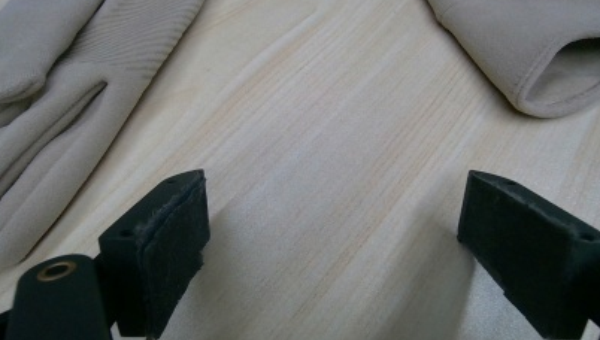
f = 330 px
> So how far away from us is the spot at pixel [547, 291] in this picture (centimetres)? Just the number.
6.2
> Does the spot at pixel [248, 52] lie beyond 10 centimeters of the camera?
yep
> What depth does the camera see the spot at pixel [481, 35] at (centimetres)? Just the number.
13.6
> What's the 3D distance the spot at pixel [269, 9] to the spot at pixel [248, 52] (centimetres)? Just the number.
3.0
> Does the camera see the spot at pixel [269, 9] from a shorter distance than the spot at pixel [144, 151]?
nope
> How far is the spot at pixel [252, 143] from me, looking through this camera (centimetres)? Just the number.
12.4
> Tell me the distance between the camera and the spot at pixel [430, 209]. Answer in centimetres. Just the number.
11.0
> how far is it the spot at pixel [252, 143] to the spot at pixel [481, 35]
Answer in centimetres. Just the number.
10.8
